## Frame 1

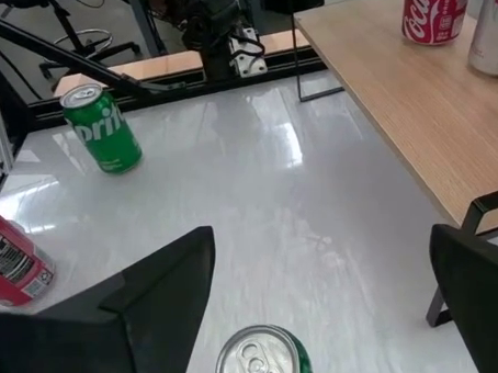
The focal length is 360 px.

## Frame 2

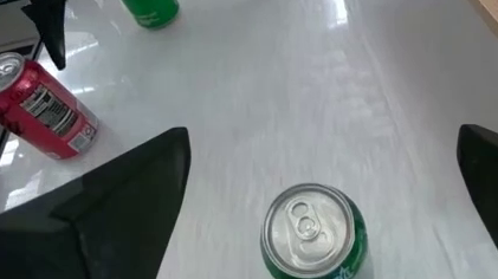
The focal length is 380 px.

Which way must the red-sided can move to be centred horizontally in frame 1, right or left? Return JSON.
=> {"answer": "left"}
